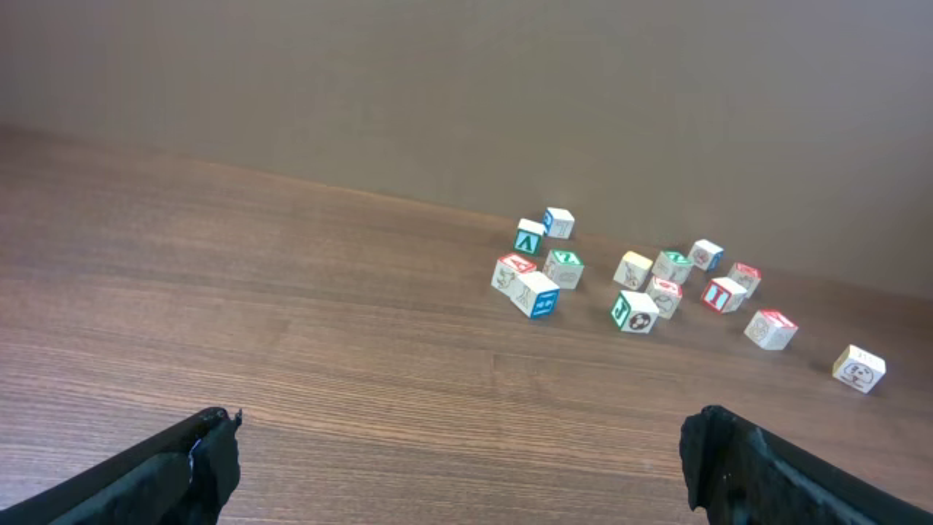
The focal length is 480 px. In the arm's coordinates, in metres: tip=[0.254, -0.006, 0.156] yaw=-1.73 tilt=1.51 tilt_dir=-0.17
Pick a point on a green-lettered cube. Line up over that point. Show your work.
Green-lettered cube: pixel (561, 270)
Spot straight below the gripper: below the image
Error right in the image ≈ 0.135 m
Error up in the image ≈ 0.365 m
Image right, in the arm's axes = (cos(yaw), sin(yaw)) = (cos(-1.73), sin(-1.73)) = (-0.159, -0.987)
Image up, in the arm's axes = (-sin(yaw), cos(yaw)) = (0.987, -0.159)
Move = error right × image right + error up × image up = 0.135 × (-0.159, -0.987) + 0.365 × (0.987, -0.159) = (0.339, -0.191) m
Target = tip + move = (0.254, -0.006) + (0.339, -0.191) = (0.593, -0.197) m
Distance to move = √(0.339² + (-0.191)²) = 0.389 m
Already lined up (within 0.02 m)? 0.389 ≥ 0.02, so no
